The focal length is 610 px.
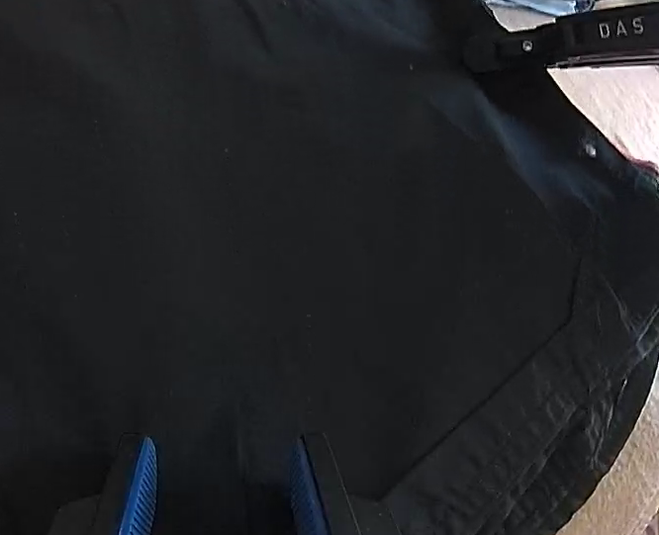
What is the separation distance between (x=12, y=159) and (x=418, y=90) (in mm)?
160

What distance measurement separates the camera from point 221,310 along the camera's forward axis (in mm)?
158

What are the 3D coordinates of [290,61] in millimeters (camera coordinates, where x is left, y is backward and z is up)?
(13, -222, 78)

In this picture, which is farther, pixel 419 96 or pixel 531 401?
pixel 419 96

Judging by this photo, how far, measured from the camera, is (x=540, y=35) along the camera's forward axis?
0.235m

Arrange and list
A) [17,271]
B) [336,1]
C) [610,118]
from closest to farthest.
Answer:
1. [17,271]
2. [336,1]
3. [610,118]

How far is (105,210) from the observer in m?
0.158

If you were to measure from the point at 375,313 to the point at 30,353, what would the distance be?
3.77 inches

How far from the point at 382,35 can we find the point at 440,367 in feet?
0.519

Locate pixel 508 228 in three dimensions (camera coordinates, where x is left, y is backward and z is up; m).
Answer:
(-0.064, -0.211, 0.014)

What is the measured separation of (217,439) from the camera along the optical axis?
0.138 meters

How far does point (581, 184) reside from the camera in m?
0.248

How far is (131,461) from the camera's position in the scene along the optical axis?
10.5cm

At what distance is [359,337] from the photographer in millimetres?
170

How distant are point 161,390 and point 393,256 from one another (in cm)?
8.5

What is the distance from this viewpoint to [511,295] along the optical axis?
7.68 inches

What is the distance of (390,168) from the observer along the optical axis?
210 millimetres

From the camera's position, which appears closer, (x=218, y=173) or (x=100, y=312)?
(x=100, y=312)

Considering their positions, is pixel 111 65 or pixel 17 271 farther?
pixel 111 65

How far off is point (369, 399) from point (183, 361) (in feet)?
0.165

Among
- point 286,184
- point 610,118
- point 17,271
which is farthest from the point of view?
point 610,118

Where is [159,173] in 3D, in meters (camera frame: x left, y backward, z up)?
(0.049, -0.170, 0.028)
